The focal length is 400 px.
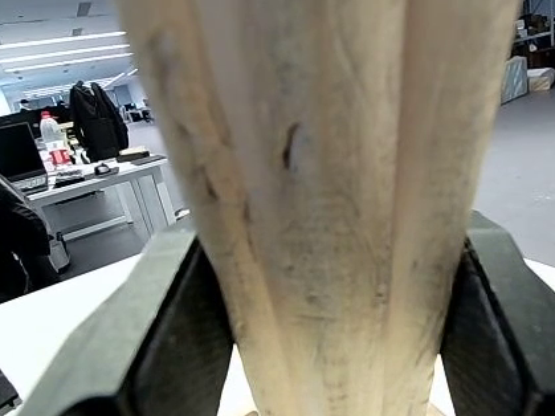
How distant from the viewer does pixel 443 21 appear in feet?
0.15

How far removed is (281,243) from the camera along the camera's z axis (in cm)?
6.1

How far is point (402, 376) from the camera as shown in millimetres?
80

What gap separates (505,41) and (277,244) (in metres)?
0.04

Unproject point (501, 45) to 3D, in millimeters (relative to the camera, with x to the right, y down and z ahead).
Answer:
(28, -20, 46)

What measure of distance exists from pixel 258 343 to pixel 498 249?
47 mm

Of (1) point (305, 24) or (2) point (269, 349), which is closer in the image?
(1) point (305, 24)

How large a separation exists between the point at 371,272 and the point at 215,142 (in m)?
0.03

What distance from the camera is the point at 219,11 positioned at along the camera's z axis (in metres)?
0.05

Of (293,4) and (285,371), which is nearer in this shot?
(293,4)

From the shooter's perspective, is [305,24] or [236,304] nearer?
[305,24]

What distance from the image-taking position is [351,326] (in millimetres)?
70

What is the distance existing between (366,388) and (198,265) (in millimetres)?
42

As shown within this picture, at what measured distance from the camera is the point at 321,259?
61 millimetres

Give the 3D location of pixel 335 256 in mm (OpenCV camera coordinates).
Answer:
(9, 7, 61)

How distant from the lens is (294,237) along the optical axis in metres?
0.06

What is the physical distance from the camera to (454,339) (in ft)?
0.23

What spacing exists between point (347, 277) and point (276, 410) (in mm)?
47

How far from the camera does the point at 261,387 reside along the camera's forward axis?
89 mm

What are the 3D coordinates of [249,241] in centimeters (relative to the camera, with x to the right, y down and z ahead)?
(-0.4, 0.5, 6.3)
